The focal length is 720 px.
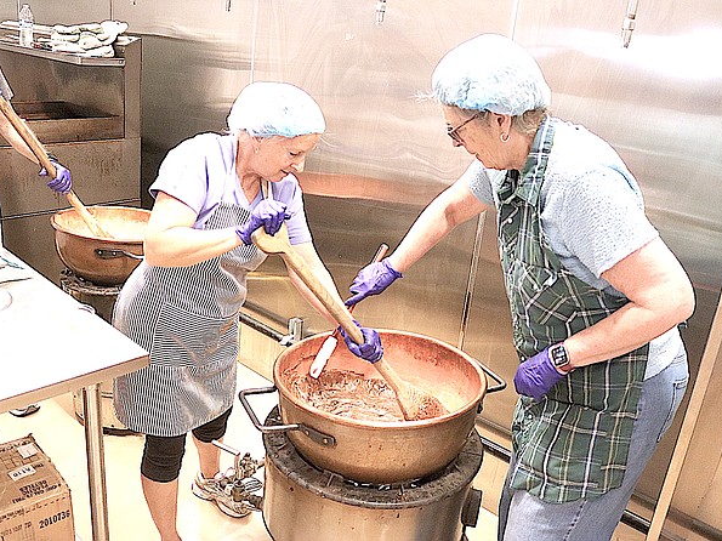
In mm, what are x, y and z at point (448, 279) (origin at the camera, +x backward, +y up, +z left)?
(-2399, -31, -293)

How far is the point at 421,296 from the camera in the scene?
2494mm

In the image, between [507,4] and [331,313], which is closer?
[331,313]

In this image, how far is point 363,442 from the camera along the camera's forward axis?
4.74ft

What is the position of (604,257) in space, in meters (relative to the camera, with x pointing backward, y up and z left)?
(-1.25, 0.02, -0.42)

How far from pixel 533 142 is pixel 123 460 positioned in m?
1.79

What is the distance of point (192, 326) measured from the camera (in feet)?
5.67

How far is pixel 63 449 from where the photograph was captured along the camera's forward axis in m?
2.45

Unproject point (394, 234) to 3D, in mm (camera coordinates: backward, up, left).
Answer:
(-2551, 128, -121)

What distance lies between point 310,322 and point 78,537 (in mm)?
1251

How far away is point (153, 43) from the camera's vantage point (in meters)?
3.40

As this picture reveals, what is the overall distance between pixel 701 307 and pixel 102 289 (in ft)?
5.94

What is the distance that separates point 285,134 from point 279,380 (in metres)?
0.54

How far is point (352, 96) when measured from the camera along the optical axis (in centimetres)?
259

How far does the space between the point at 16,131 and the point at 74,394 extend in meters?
0.93

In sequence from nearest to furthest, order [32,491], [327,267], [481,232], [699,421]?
[32,491]
[699,421]
[481,232]
[327,267]

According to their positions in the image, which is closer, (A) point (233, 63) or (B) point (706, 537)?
(B) point (706, 537)

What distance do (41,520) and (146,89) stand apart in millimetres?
2434

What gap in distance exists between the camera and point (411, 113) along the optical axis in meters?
2.40

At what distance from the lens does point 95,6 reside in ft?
12.0

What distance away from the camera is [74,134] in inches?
119

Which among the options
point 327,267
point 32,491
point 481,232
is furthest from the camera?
point 327,267

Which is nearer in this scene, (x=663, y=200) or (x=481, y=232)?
(x=663, y=200)
